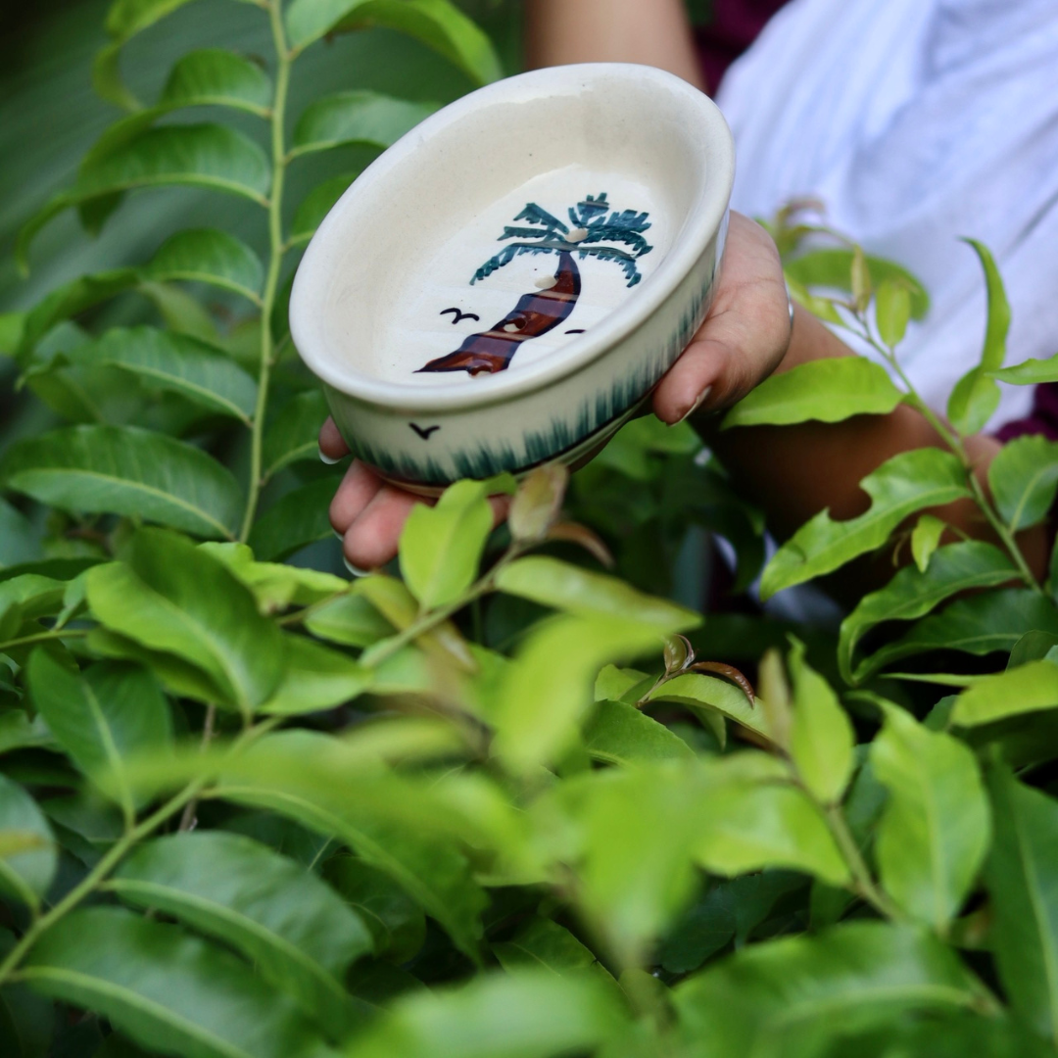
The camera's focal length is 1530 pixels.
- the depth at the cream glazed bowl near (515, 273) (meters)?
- Approximately 0.450 meters.
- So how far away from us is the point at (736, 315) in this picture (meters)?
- About 0.414 meters from the camera.
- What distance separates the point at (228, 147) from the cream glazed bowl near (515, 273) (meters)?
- About 0.094 meters.
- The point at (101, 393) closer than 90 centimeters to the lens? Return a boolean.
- True
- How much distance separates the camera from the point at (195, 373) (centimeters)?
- Its depth is about 44.3 centimeters.
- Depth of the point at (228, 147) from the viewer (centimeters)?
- About 45.7 centimeters.
